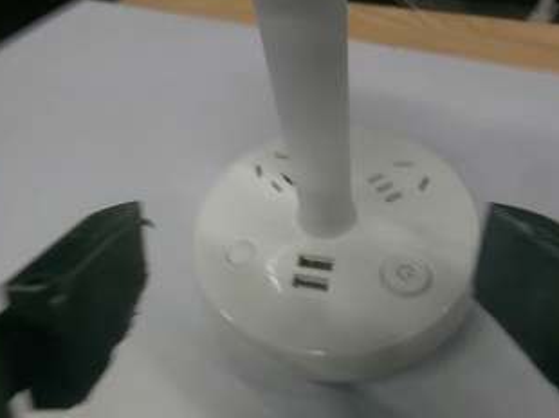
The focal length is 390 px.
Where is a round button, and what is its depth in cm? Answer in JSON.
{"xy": [406, 276], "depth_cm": 13.7}
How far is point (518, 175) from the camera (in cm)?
19.2
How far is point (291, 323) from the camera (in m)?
0.135
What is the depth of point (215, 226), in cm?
16.9
